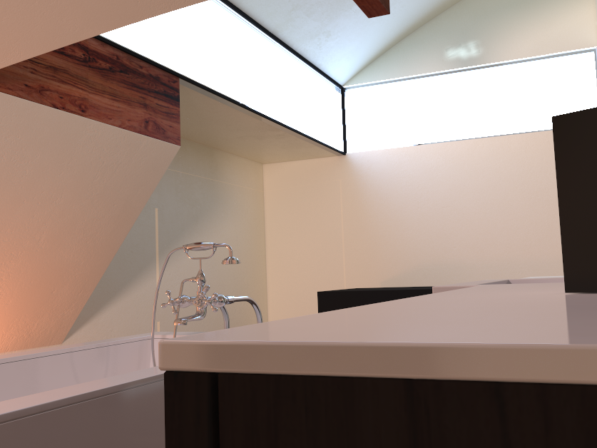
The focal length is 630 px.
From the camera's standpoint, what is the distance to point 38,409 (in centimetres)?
117

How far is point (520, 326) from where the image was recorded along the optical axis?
0.82ft

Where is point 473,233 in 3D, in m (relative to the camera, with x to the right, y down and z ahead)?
(1.38, 0.08, 4.95)

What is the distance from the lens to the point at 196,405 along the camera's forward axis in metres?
0.24

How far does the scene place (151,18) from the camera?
3.18 metres

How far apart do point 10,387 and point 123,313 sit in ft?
6.44

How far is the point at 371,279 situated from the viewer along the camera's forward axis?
527 centimetres

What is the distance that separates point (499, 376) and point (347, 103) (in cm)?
548

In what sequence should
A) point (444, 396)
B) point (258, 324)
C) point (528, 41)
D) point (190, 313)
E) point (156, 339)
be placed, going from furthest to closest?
point (528, 41) > point (190, 313) > point (156, 339) > point (258, 324) > point (444, 396)

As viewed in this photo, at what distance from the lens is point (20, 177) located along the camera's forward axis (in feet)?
8.32

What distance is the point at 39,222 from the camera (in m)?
2.76

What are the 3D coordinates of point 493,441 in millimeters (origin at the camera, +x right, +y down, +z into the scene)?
(60, 67, 193)

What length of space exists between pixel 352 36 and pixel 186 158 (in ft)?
5.23

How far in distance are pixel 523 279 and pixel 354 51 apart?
3.94 meters

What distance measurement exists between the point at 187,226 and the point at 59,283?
1.56 metres

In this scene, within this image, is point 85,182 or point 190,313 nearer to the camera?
point 85,182

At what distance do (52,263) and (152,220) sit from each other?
1278 millimetres

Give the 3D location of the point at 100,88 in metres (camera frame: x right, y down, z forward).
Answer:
(-0.84, -0.58, 2.73)

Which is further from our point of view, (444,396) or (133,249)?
(133,249)

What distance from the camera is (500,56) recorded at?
5.00m

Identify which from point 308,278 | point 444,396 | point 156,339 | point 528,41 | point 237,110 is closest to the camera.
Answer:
point 444,396

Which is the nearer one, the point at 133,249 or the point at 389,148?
the point at 133,249

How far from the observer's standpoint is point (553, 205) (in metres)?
4.71
